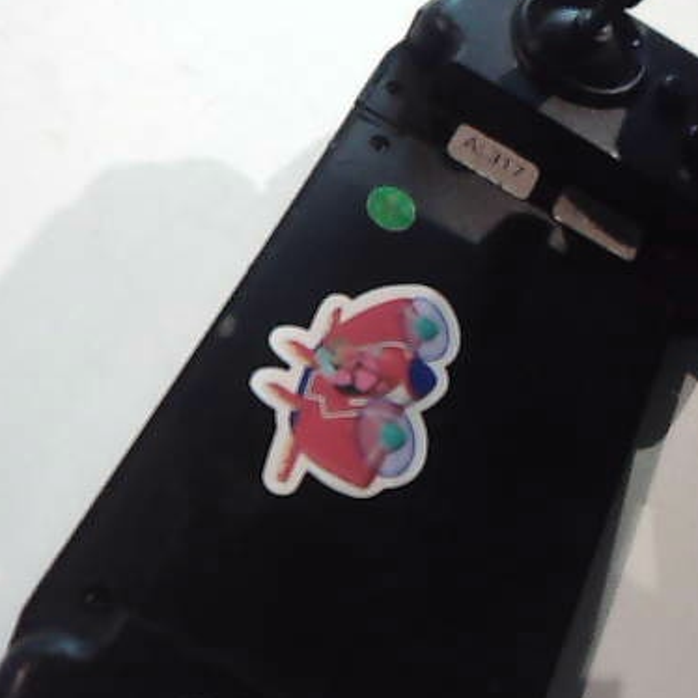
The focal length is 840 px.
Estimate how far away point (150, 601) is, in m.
0.125
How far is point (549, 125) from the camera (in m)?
0.171
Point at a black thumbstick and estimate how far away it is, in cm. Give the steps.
Location: (579, 43)
Edges: (514, 32), (639, 32)
Size in pixels = 639 - 514 = 125 px
Actual size ≈ 2.7 cm
Distance from the camera = focal length * actual size / size in pixels = 840 * 2.7 / 125 = 18.1 cm
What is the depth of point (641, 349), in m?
0.166
